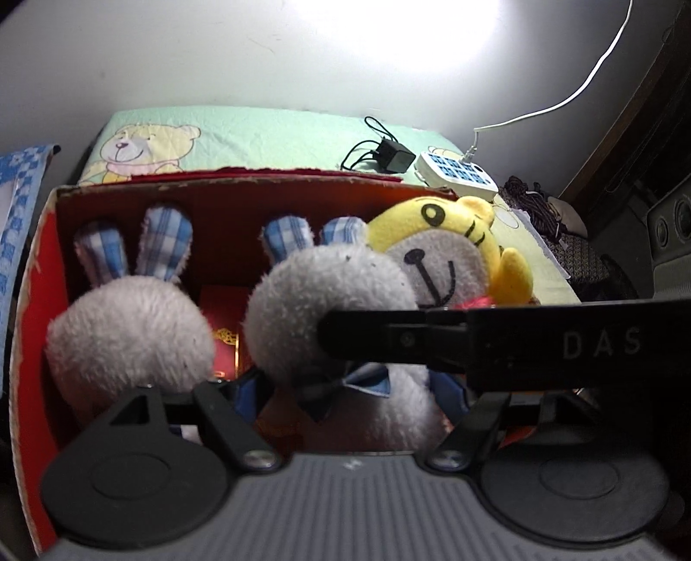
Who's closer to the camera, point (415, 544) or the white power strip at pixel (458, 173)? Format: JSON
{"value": "point (415, 544)"}
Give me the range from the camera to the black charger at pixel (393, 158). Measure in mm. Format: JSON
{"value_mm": 480}
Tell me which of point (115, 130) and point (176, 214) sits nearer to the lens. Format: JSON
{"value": "point (176, 214)"}
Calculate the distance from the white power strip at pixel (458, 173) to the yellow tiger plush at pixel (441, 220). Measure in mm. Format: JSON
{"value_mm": 415}
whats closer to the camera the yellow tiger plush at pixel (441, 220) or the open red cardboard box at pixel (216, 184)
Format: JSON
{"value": "open red cardboard box"}
